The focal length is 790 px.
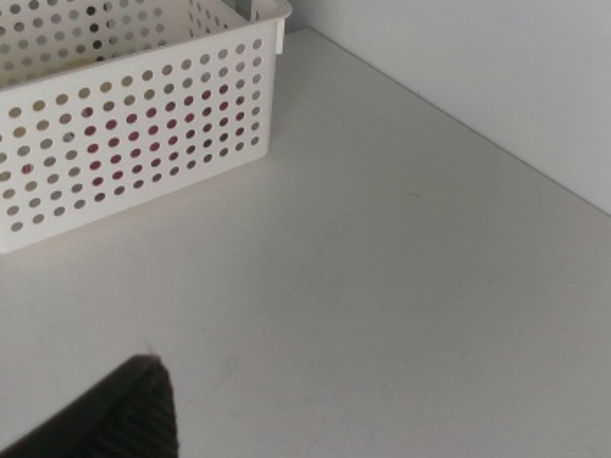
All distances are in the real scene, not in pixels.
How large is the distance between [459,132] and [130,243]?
345 millimetres

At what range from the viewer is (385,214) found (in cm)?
67.8

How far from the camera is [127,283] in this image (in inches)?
23.55

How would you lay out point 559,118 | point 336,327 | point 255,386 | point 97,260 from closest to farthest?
point 255,386 < point 336,327 < point 97,260 < point 559,118

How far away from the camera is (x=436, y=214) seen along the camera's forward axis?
0.681 meters

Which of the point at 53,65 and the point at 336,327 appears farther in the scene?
the point at 53,65

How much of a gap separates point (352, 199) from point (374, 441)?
251 mm

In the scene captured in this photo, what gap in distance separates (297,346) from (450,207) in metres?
0.212

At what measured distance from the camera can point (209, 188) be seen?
2.281ft

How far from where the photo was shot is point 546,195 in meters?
0.709

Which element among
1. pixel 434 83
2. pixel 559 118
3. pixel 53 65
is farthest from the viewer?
pixel 434 83

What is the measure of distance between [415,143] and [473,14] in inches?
5.41

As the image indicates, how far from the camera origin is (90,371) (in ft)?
1.752

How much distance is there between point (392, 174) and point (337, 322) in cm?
19.7

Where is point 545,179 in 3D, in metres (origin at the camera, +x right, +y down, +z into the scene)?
(0.225, -0.046, 0.728)

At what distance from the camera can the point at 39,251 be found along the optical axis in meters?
0.620

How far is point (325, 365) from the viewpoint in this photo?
54.6 centimetres

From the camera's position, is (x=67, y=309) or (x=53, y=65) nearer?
(x=67, y=309)

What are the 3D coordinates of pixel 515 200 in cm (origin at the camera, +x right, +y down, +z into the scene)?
(18.9, -2.5, 70.2)

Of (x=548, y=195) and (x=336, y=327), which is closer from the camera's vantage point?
(x=336, y=327)

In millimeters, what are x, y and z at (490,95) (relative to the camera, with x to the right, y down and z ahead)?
(171, -123, 719)

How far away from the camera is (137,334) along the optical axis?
1.836 ft

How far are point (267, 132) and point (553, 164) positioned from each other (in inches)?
10.15
